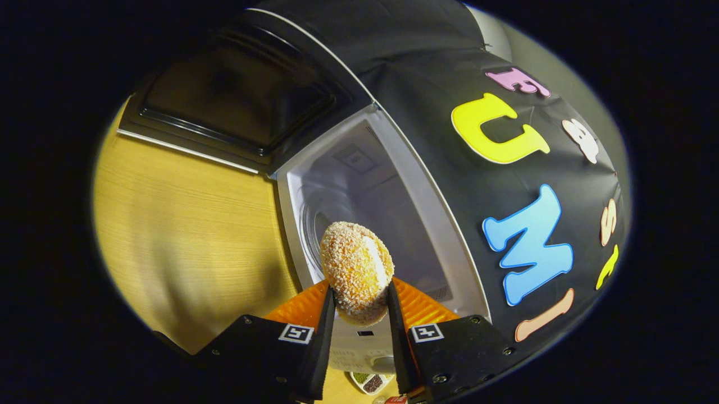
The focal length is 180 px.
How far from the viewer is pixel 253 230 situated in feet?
0.763

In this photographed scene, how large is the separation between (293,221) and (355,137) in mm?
185

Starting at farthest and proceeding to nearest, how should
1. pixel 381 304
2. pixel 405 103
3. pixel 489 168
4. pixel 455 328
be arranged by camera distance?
pixel 405 103
pixel 489 168
pixel 381 304
pixel 455 328

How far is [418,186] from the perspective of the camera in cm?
18.2

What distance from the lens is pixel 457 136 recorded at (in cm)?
47.0

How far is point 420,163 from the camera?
0.602 ft

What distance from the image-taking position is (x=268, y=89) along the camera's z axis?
0.153m

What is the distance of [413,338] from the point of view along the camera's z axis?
5.6 centimetres

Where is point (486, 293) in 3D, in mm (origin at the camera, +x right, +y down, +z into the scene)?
(357, 280, 354)

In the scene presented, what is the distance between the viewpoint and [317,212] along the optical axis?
31.0cm

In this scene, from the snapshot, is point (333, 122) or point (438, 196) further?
point (333, 122)

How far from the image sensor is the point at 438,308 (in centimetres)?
8.2

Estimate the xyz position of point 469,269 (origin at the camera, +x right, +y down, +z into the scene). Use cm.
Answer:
(10.3, 6.8, 13.8)

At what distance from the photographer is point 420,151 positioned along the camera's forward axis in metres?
0.519

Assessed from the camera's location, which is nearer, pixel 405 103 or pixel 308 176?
pixel 308 176

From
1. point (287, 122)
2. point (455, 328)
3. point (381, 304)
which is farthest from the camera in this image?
point (287, 122)

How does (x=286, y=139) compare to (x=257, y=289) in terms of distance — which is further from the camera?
(x=286, y=139)

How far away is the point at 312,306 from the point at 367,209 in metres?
0.405

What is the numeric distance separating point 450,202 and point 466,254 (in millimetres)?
359

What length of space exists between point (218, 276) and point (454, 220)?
27.6cm

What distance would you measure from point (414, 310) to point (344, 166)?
0.359m

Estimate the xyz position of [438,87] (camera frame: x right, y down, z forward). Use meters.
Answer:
(0.300, -0.514, 0.492)

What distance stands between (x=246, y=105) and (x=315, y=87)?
94 mm
